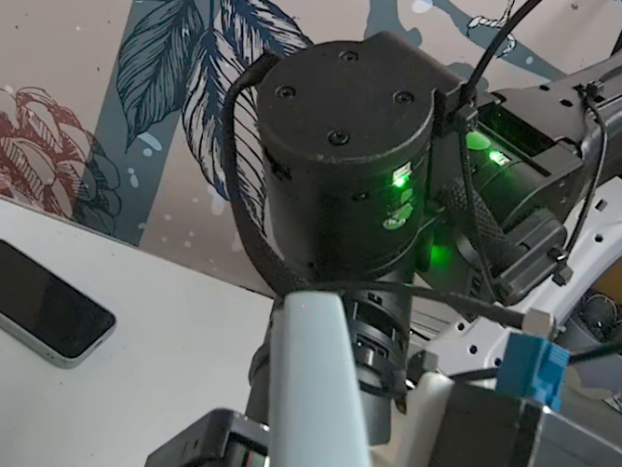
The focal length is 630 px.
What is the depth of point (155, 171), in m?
0.736
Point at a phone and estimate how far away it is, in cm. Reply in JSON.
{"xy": [6, 285], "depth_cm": 56.6}
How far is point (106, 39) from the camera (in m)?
0.669
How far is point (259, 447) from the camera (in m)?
0.184
